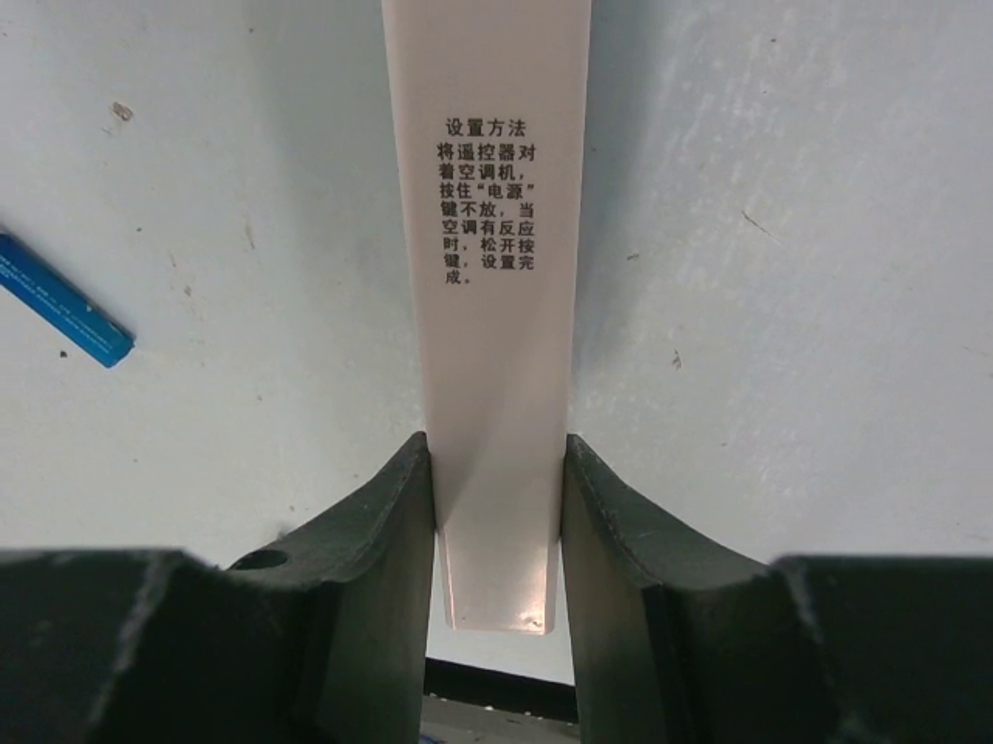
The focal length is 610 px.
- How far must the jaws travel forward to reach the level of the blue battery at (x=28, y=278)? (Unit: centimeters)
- 4.1 centimeters along the approach axis.
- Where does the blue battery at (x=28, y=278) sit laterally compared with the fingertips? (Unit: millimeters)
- Roughly 127 millimeters left.
